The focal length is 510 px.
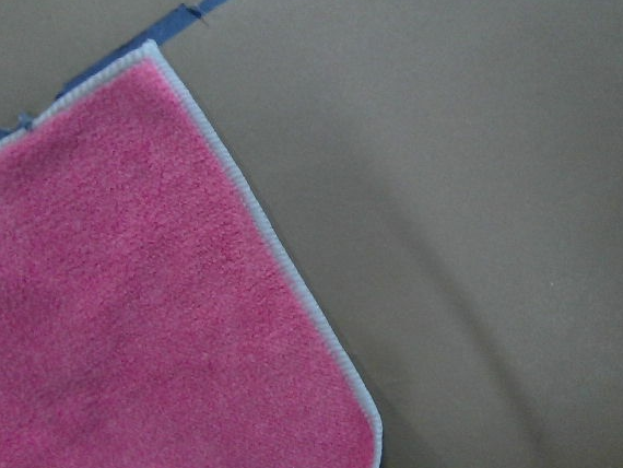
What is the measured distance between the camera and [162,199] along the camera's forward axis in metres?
0.225

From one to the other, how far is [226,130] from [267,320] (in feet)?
0.282

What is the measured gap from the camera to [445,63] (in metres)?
0.218

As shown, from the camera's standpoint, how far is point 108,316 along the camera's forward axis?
0.225 m

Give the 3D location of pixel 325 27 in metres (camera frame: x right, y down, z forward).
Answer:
(0.006, -0.090, 0.222)

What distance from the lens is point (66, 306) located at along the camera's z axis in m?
0.227

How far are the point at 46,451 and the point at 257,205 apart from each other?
0.146 meters

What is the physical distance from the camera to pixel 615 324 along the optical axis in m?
0.210

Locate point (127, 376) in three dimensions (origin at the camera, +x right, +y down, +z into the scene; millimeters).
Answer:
(-82, 63, 224)

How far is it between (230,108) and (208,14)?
43mm

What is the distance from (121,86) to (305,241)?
0.349ft

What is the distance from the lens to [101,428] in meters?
0.225

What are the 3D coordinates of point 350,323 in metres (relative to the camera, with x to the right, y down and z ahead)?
(0.017, 0.039, 0.220)

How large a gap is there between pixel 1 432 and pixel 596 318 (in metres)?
0.267

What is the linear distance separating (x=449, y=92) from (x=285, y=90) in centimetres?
7.1

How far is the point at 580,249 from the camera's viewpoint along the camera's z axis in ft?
0.696

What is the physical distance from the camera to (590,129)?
0.697ft

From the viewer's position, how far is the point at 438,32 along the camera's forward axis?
218mm
